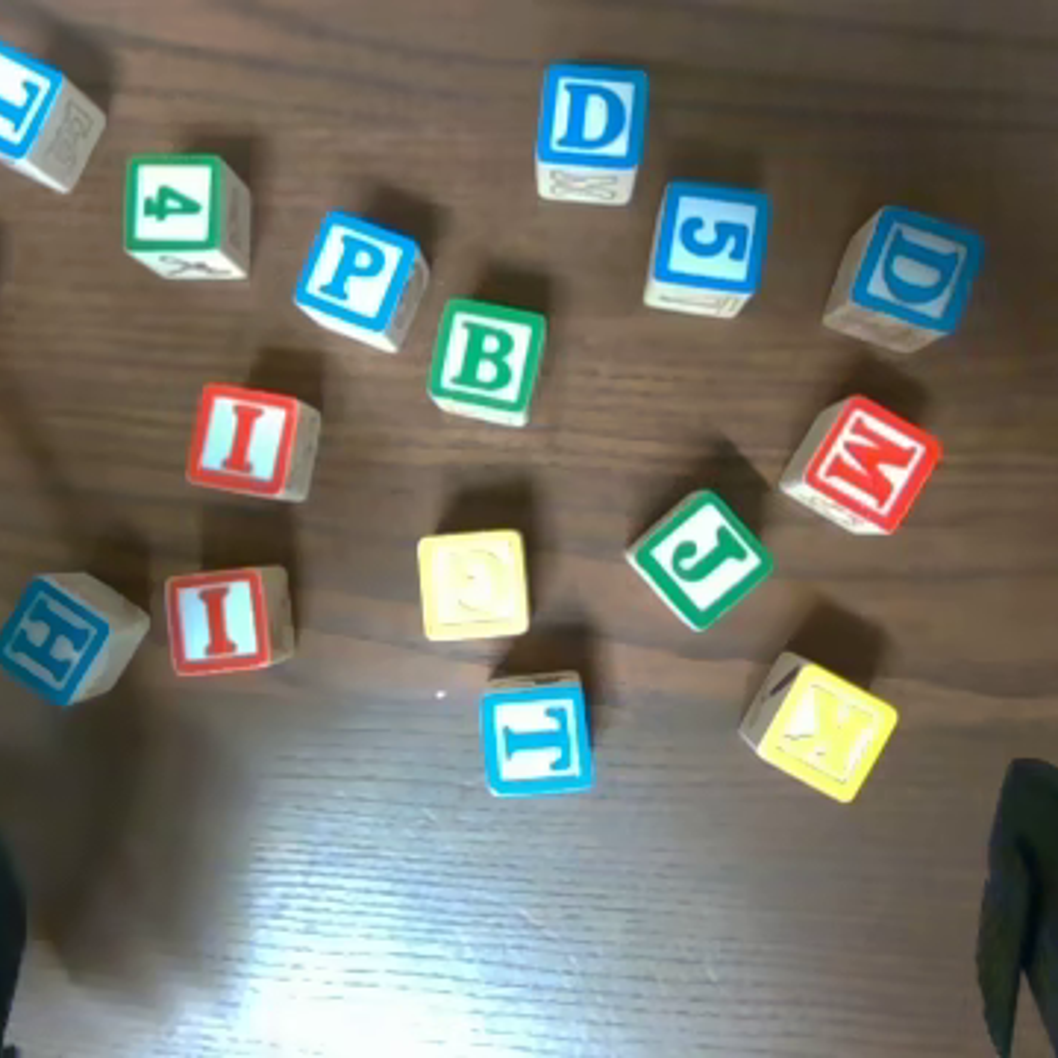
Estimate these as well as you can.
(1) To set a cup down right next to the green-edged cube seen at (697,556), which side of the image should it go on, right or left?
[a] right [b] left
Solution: a
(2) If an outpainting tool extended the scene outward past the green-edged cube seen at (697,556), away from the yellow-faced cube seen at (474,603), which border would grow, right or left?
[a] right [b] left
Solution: a
